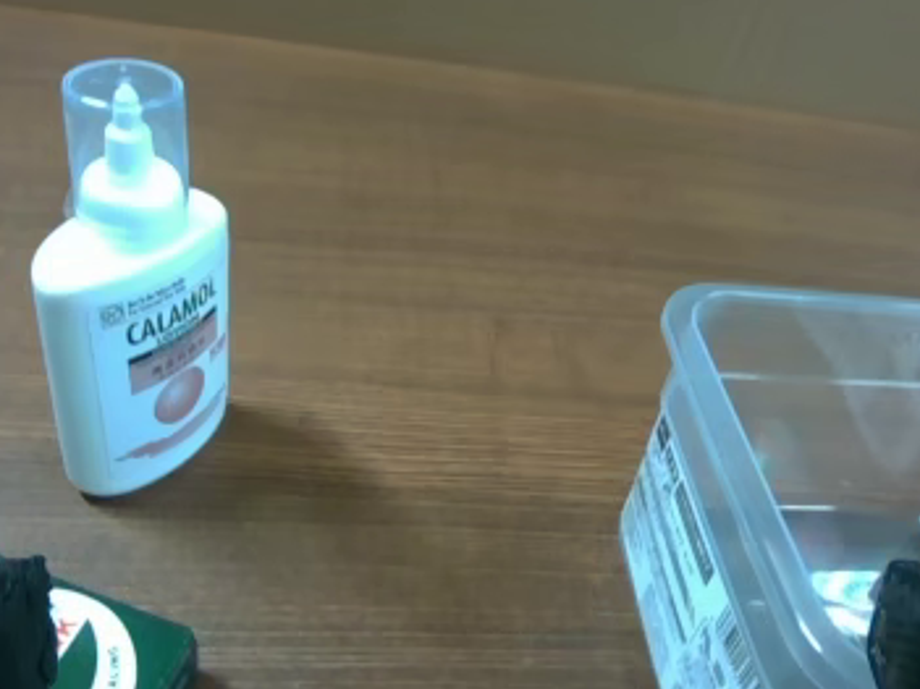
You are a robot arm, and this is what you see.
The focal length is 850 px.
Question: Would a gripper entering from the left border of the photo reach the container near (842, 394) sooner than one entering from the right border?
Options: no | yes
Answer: no

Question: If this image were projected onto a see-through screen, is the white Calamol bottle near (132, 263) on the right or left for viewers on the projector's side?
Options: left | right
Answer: left

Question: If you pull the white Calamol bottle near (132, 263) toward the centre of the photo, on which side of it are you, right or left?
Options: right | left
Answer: right

